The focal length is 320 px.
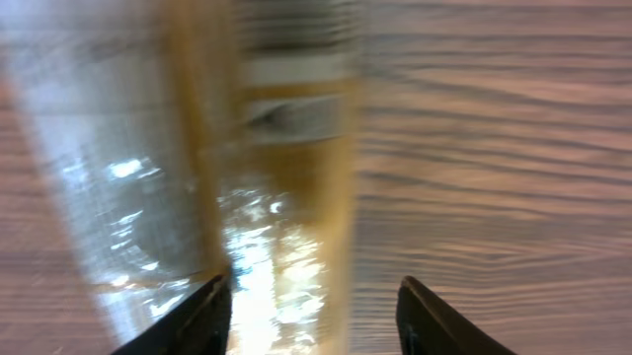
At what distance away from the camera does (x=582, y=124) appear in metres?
0.116

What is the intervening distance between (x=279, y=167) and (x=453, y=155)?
0.063 m

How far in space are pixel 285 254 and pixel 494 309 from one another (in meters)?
0.106

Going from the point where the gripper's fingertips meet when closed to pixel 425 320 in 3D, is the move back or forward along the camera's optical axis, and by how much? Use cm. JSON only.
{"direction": "back", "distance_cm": 2.3}

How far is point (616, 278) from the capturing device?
0.151 metres

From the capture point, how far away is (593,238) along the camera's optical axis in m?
0.139

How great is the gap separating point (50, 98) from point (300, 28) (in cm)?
7.9

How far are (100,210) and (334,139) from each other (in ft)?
0.283

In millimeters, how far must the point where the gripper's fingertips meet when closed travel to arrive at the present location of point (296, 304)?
46

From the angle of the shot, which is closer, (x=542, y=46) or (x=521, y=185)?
(x=542, y=46)

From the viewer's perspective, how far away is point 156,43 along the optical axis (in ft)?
0.305

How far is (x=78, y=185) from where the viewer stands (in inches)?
4.26

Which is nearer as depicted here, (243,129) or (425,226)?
(243,129)

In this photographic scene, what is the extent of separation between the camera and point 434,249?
0.438 feet

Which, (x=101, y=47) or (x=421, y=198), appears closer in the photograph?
(x=101, y=47)

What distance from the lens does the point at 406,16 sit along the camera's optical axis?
96 mm

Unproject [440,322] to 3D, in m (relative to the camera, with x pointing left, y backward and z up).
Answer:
(-0.026, -0.065, -0.030)

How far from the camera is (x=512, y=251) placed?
138mm

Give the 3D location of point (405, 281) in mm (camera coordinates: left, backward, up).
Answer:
(-26, -89, -29)

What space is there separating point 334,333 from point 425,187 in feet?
0.263

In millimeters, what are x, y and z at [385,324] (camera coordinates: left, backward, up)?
(-34, -149, -70)

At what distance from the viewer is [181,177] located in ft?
0.362

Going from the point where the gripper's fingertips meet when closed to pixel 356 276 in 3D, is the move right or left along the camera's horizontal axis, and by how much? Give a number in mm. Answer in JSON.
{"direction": "right", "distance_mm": 19}

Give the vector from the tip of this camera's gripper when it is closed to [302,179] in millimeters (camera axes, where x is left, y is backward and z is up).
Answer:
(3, -18, 34)

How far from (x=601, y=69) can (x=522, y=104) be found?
0.028 meters
